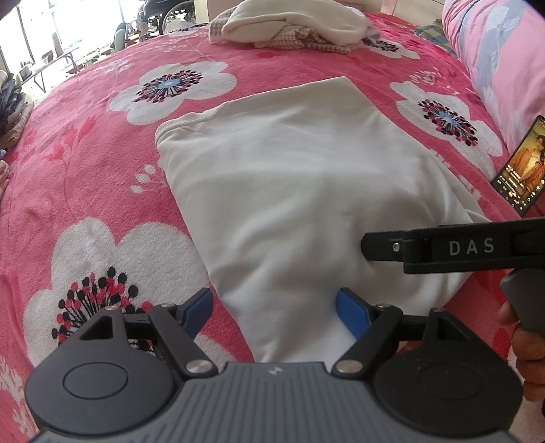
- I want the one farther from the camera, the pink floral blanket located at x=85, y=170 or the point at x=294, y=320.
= pink floral blanket located at x=85, y=170
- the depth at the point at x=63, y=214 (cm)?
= 22.6
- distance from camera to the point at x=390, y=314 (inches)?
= 3.5
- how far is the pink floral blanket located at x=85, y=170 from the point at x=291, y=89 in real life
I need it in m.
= 0.290
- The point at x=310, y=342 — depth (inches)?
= 5.7
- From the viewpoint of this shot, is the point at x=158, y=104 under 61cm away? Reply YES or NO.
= YES.
